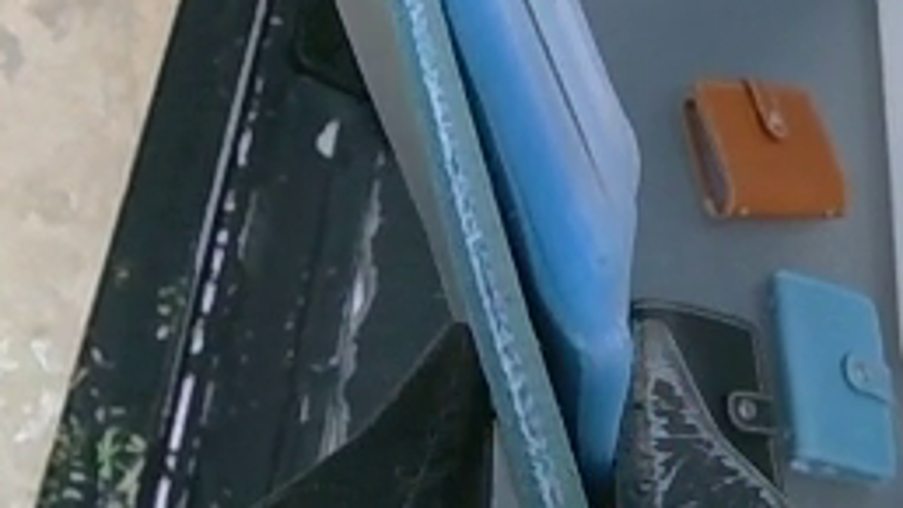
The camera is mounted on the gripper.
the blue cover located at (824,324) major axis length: 4 inches
